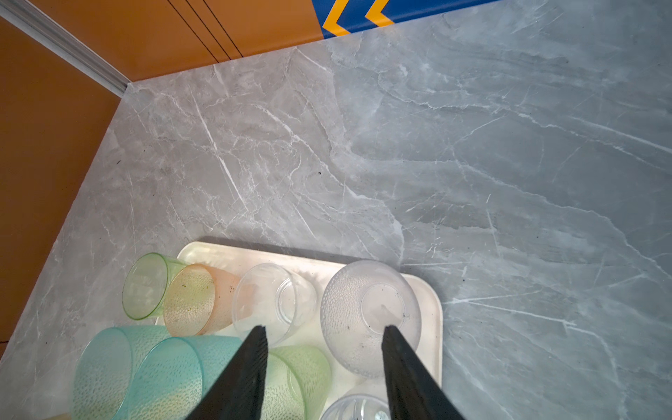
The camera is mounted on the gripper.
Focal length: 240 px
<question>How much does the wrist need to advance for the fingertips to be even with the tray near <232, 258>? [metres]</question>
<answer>0.219</answer>
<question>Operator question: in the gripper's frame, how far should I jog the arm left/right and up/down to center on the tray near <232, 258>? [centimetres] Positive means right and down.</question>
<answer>-13.9, 14.1</answer>
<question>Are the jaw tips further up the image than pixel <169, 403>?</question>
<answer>yes</answer>
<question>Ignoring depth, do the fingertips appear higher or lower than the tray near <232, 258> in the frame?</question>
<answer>lower</answer>
